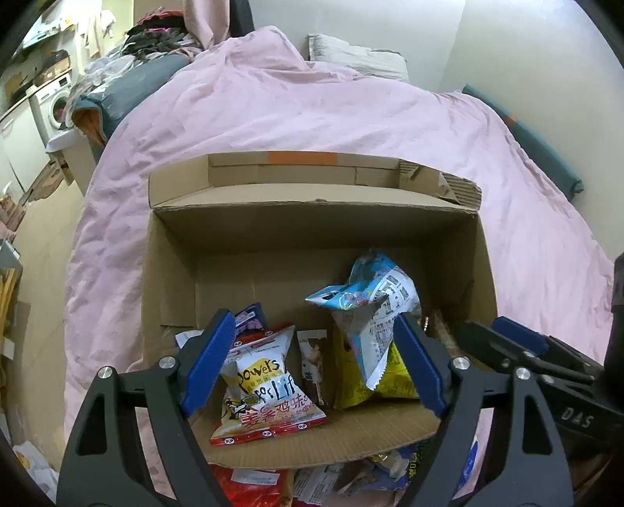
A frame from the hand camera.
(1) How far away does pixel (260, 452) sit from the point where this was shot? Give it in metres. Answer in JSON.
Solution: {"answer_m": 0.12}
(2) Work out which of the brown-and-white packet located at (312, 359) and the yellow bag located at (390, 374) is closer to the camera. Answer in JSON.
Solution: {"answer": "yellow bag"}
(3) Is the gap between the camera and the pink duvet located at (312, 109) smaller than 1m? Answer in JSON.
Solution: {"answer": true}
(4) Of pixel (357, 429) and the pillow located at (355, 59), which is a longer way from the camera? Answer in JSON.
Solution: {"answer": "pillow located at (355, 59)"}
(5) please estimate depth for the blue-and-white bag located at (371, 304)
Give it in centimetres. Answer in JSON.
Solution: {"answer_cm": 17}
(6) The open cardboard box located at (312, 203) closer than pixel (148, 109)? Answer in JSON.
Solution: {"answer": true}
